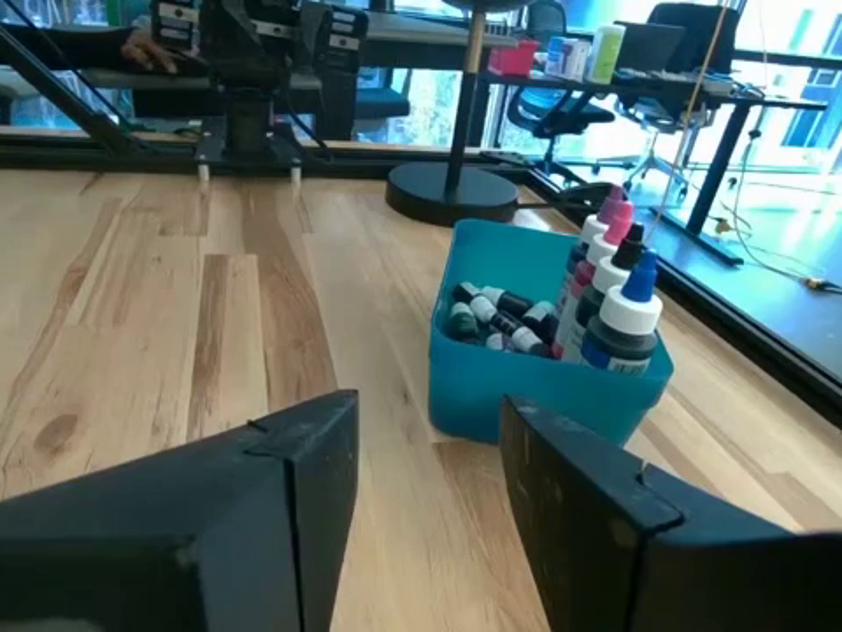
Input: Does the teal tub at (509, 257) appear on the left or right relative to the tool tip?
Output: right
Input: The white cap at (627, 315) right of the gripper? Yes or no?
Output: yes
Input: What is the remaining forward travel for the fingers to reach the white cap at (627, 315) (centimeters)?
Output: 17
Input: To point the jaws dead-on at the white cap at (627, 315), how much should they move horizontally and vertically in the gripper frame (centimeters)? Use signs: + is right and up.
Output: (11, -4)
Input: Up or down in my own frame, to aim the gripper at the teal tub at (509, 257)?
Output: down
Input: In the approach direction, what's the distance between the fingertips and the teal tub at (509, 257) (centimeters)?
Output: 34
